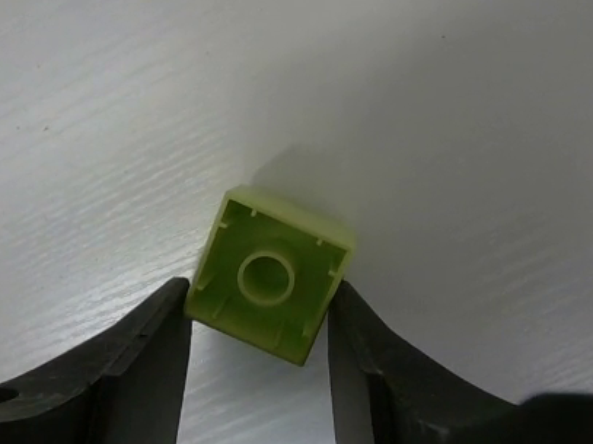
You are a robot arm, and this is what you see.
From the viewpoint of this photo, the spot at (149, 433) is 9.7cm away.
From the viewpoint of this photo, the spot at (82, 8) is 14.3cm away.
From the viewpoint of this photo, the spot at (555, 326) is 14.3cm away.
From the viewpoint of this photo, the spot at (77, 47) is 14.5cm away.
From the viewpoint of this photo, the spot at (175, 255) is 15.2cm away.
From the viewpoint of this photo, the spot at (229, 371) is 15.6cm away.
